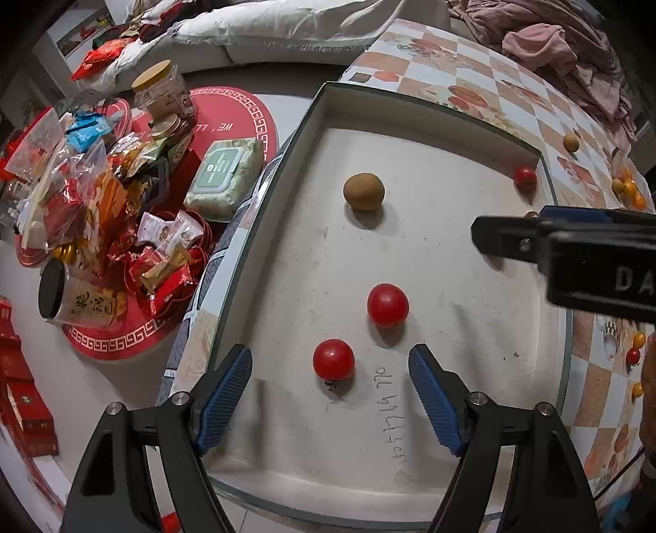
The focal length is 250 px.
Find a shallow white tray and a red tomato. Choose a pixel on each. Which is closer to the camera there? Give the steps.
Shallow white tray: pixel (426, 119), depth ≈ 17.4 cm
Red tomato: pixel (333, 359), depth ≈ 11.9 cm
Depths: 11.9 < 17.4
Closer to the camera: red tomato
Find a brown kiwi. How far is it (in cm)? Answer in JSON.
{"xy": [363, 191], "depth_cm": 14.6}
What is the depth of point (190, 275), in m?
0.313
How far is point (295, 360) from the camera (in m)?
0.138
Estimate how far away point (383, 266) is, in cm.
15.2
